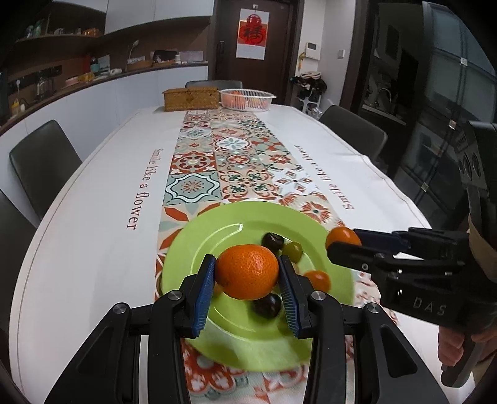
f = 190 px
I need the width of the orange @ 245,271.
Options: 3.8 centimeters | 2.7 centimeters
3.8 centimeters
hey which is further back, the orange @ 245,271 or the green plate @ 237,337
Options: the orange | the green plate
the green plate
Depth to the woven basket @ 194,97, please.
Options: 152.2 centimeters | 72.3 centimeters
72.3 centimeters
How far is the green plate @ 237,337 to the woven basket @ 194,97?
Options: 156.1 centimeters | 87.6 centimeters
87.6 centimeters
